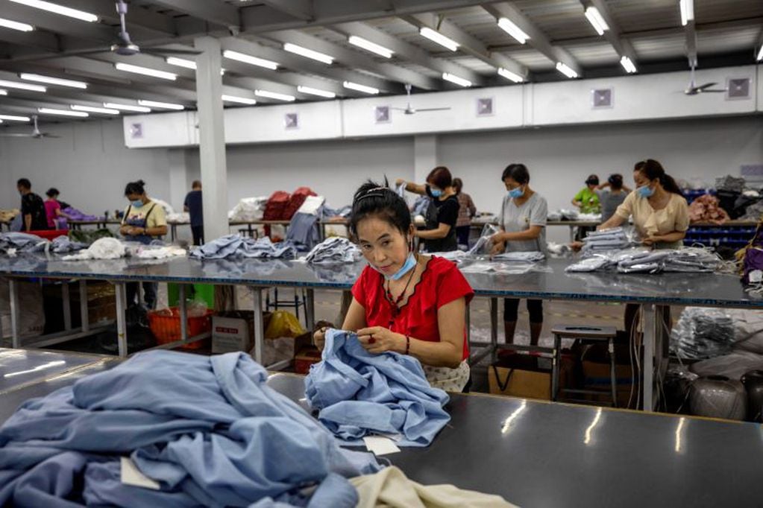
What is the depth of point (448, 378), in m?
2.176
